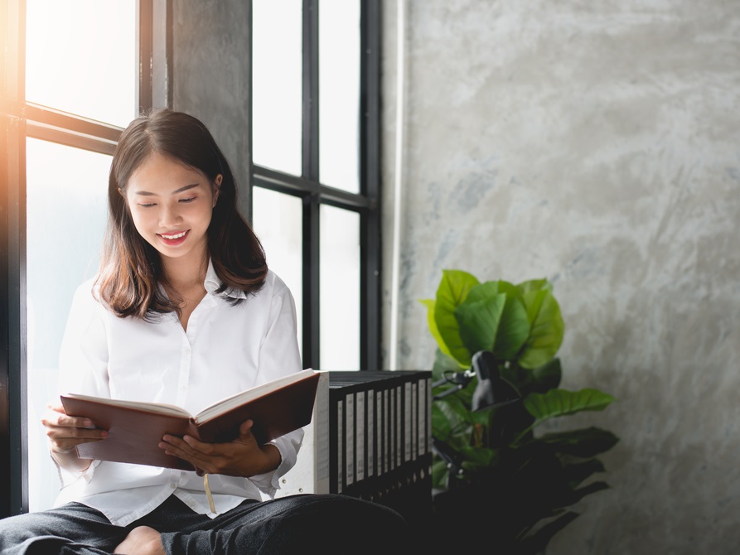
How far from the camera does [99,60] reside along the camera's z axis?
1987 mm

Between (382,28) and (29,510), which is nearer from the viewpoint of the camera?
(29,510)

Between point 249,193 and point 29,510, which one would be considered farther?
point 249,193

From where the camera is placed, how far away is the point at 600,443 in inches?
107

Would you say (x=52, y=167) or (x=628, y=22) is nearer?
(x=52, y=167)

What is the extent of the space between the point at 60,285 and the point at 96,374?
1.43 ft

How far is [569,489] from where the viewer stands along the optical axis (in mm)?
2657

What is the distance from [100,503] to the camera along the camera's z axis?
1403 millimetres

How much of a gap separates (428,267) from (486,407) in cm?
111

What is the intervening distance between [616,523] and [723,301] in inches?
37.0

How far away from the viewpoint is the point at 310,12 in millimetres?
2926

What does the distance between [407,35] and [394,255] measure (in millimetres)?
953

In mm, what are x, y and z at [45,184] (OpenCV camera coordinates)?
(-746, -215, 1820)

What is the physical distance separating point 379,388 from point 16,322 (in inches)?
34.6

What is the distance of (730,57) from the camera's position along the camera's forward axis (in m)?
2.92

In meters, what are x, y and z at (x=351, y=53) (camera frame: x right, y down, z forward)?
(-0.08, -0.95, 3.34)

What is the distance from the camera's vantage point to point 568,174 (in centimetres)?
311

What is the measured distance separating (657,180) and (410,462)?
5.07 ft

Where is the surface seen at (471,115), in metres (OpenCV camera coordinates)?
(0.42, -0.67, 3.26)

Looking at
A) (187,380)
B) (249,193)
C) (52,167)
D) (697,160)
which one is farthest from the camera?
(697,160)

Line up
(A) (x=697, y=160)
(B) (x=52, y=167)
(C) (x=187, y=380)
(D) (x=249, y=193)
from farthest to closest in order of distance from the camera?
(A) (x=697, y=160), (D) (x=249, y=193), (B) (x=52, y=167), (C) (x=187, y=380)

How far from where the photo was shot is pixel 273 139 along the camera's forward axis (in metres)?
2.71

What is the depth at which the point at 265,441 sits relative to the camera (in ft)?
4.45
